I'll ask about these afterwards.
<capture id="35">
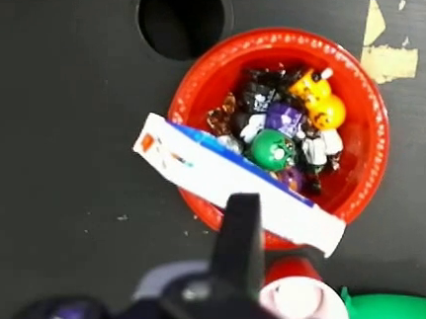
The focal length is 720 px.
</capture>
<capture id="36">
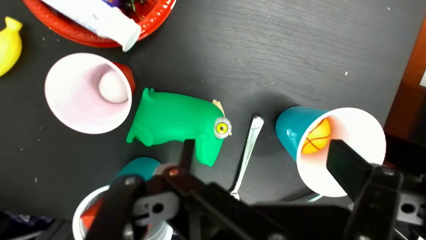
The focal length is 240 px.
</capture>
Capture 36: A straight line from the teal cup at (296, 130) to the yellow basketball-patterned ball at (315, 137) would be 1.9 inches long.
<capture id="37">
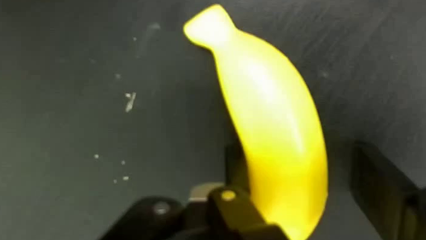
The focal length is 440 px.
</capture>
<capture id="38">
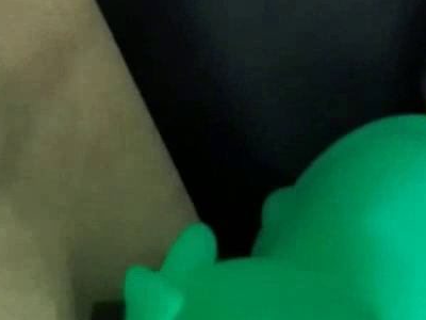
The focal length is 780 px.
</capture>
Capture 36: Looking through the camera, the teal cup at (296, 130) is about 11.0 inches away.
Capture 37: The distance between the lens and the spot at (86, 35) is 6.9 inches.
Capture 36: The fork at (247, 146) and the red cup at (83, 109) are 8.8 inches apart.
